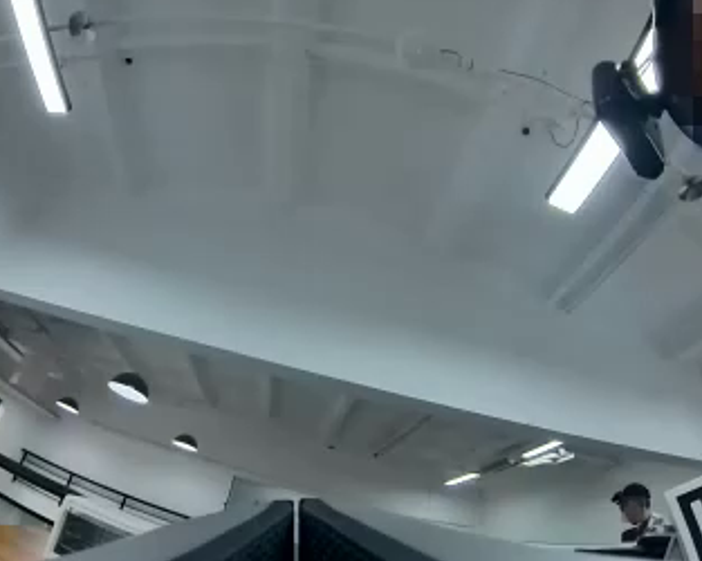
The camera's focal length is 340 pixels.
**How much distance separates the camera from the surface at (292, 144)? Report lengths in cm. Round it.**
Around 287cm.

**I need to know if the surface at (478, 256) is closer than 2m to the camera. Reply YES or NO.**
NO.

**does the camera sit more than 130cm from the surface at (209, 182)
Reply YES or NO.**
YES.

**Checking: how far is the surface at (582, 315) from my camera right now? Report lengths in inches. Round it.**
Around 130in.

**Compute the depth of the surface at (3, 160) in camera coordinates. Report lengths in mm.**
Around 2187mm.

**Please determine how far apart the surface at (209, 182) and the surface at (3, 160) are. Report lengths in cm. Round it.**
Around 210cm.

